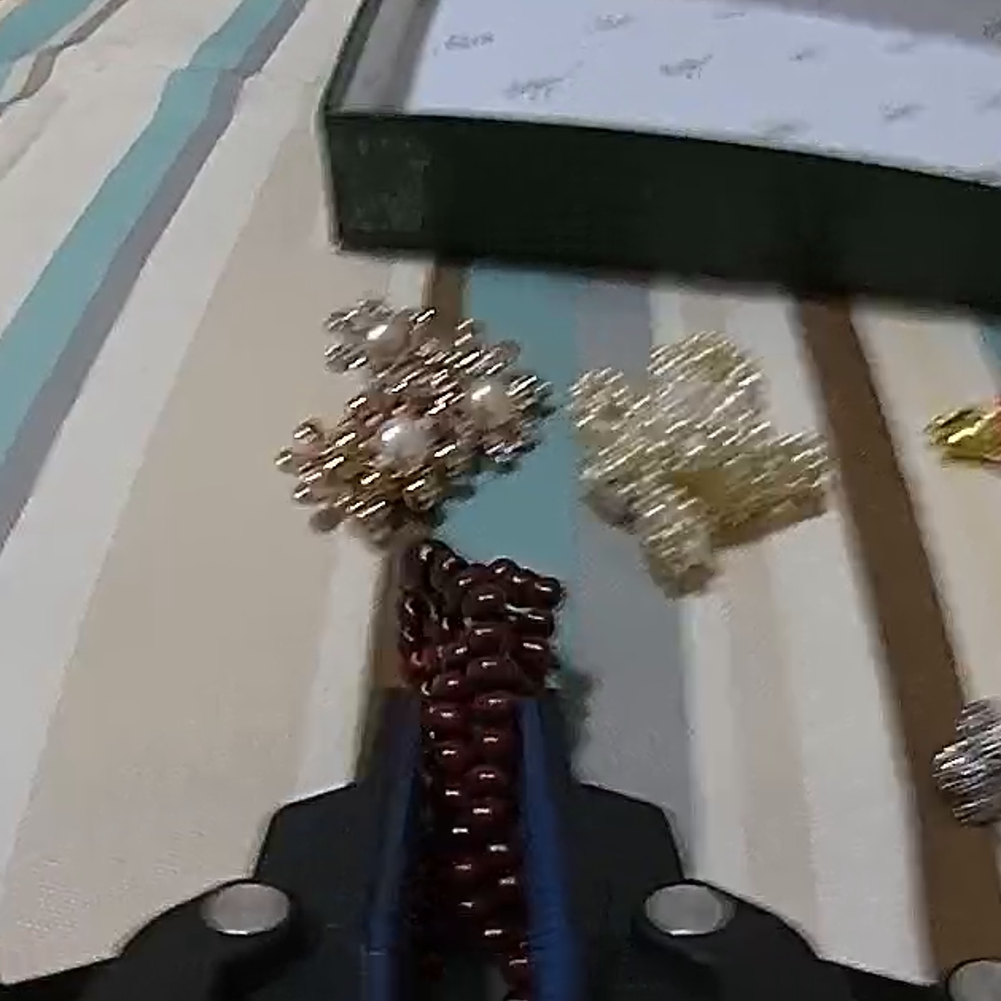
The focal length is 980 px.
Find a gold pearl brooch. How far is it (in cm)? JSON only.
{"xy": [678, 462], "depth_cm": 16.0}
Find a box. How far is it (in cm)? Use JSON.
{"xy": [546, 88], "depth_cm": 28.8}
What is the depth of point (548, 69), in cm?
30.0
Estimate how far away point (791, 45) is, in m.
0.333
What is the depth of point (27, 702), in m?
0.140
